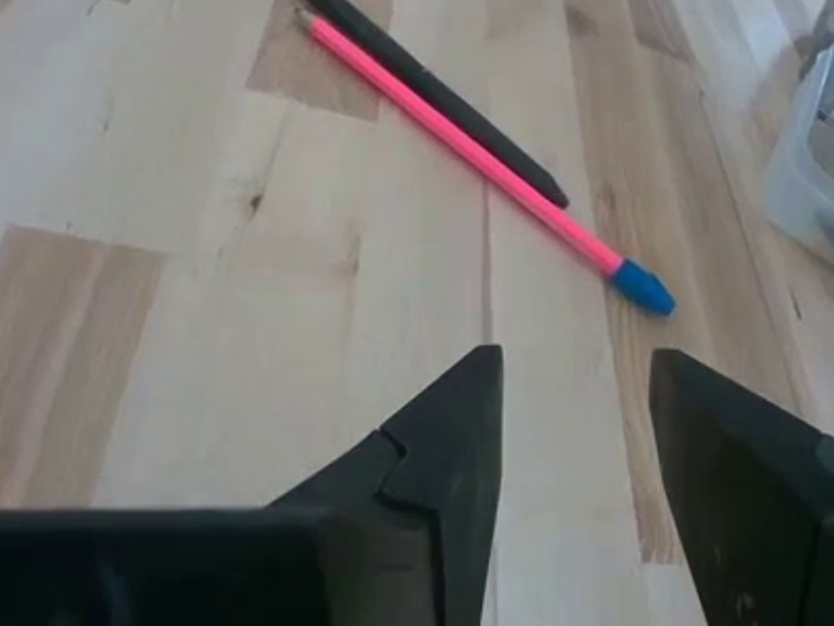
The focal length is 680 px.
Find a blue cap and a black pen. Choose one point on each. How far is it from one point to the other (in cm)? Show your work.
Blue cap: pixel (635, 281), depth ~ 24.3 cm
Black pen: pixel (327, 1), depth ~ 26.7 cm
Difference in the image plane ~ 16.1 cm
Depth difference = 26.7 - 24.3 = 2.4 cm
Total distance = sqrt(difference in the image plane**2 + depth difference**2) = sqrt(16.1**2 + 2.4**2) = 16.3 cm
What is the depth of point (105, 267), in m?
0.18
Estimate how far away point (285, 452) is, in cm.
16.8
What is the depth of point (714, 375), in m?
0.09
